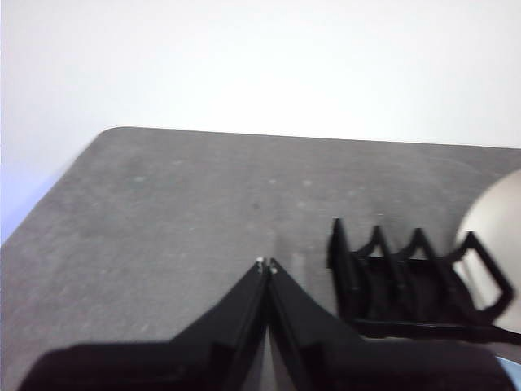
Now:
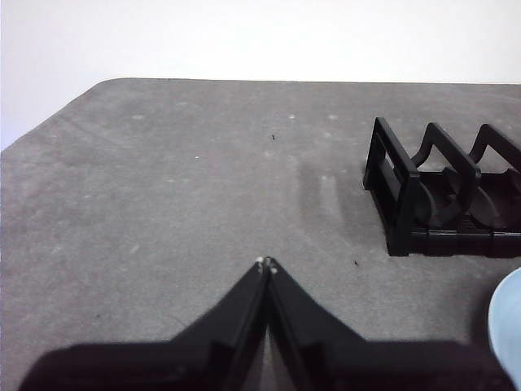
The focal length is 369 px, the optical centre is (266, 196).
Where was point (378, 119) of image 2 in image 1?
[337, 218]
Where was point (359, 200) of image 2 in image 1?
[321, 280]
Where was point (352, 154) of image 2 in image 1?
[320, 227]
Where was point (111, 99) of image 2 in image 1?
[115, 155]
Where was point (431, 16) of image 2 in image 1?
[398, 88]
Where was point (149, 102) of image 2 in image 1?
[148, 159]
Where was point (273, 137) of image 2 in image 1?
[255, 205]
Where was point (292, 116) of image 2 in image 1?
[273, 181]
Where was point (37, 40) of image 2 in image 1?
[45, 91]
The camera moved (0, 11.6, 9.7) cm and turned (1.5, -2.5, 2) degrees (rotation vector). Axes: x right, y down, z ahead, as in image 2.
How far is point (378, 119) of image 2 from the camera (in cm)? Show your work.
Match in image 1: (337, 218)
Lens distortion: small
Without the rotation = (337, 218) rotated by (-1.5, 2.5, -2) degrees = (355, 225)
Disparity in y = 225 − 119 = 106 px
Pixels from centre = 225 − 196 = 29 px
Depth = (focal length × move down − pixels from centre × move ahead) / disparity = (369 × 11.6 − 29 × 9.7) / 106 = (4280.4 − 281.3) / 106 = 3999.1 / 106 = 37.7 cm
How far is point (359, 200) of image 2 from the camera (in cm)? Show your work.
Match in image 1: (321, 280)
Lens distortion: small
Without the rotation = (321, 280) rotated by (-1.5, 2.5, -2) degrees = (341, 289)
Disparity in y = 289 − 200 = 89 px
Pixels from centre = 289 − 196 = 93 px
Depth = (focal length × move down − pixels from centre × move ahead) / disparity = (369 × 11.6 − 93 × 9.7) / 89 = (4280.4 − 902.1) / 89 = 3378.3 / 89 = 38.0 cm
